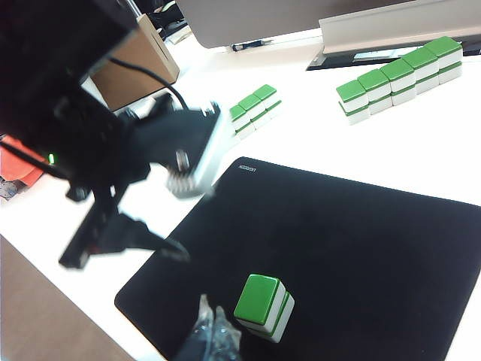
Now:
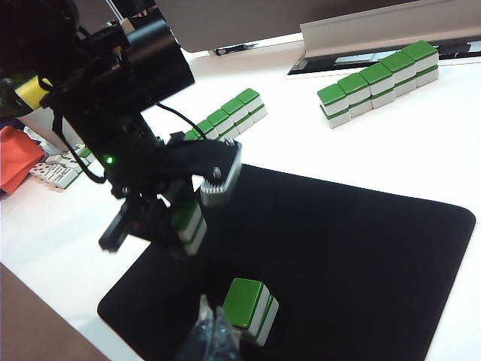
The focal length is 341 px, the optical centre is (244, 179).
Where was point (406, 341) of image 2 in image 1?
[424, 343]
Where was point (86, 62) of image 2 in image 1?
moved
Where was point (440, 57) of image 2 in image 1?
[465, 53]
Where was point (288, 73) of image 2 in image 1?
[306, 69]
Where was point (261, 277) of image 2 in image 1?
[278, 273]
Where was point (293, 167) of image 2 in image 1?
[310, 164]
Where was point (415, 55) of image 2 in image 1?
[438, 51]
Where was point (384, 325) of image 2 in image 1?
[402, 325]
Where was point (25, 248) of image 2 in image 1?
[44, 239]
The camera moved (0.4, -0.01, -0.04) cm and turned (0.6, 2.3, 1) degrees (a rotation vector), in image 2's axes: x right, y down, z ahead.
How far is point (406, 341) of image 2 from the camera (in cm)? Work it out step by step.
In image 1: (424, 343)
Lens distortion: small
Without the rotation = (424, 343) rotated by (-0.6, -2.3, -1) degrees = (410, 341)
Parallax in x = 410 − 406 = 4 px, too small to triangulate
Depth ≈ 27.7 cm
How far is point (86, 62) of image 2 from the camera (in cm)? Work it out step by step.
In image 1: it moved, so can't triangulate
Depth ≈ 27.3 cm
